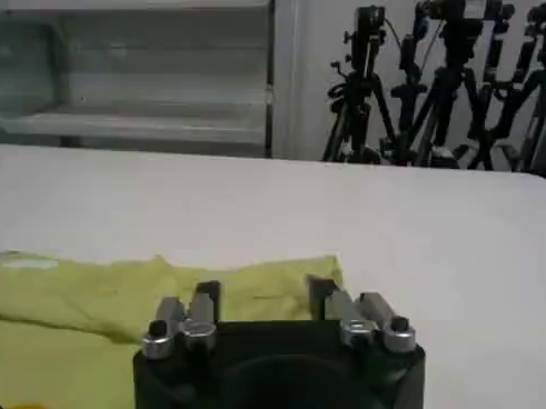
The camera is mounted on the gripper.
Can you tell me whether pixel (299,201) or pixel (246,30) is closer to the camera? Format: JSON
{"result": "pixel (299,201)"}
i need the depth for pixel (199,207)
Give it in mm. Format: JSON
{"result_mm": 463}
Say how far pixel (72,278) is from pixel (246,30). Give it in mm. Format: JSON
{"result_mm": 1189}
which of pixel (155,50) and pixel (181,299) does the camera see from farther away
Format: JSON
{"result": "pixel (155,50)"}
Does pixel (72,278) appear closer to the camera than pixel (276,246) in this picture? Format: JSON
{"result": true}
